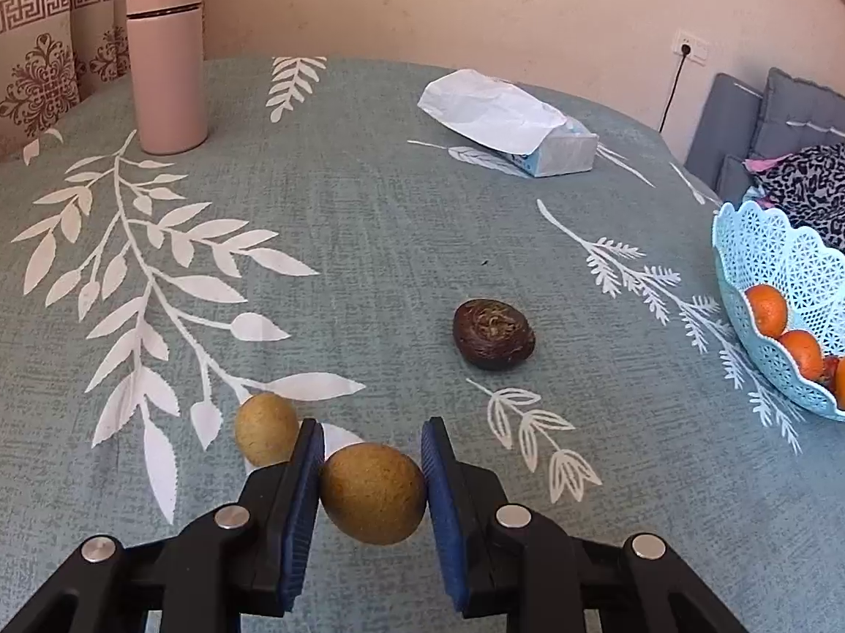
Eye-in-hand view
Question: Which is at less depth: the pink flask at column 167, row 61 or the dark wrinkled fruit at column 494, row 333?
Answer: the dark wrinkled fruit

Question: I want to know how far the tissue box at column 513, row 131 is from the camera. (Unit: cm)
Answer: 34.7 centimetres

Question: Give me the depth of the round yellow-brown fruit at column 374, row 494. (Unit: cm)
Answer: 10.3 centimetres

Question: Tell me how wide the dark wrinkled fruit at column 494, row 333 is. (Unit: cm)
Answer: 4.0 centimetres

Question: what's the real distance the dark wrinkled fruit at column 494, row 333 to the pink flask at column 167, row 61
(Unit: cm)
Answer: 32.2 centimetres

